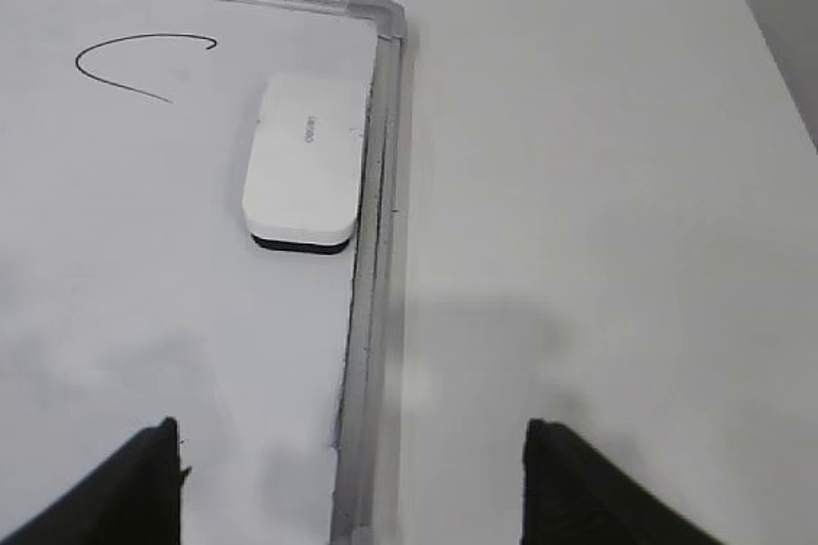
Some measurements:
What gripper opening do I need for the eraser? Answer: 6.1 centimeters.
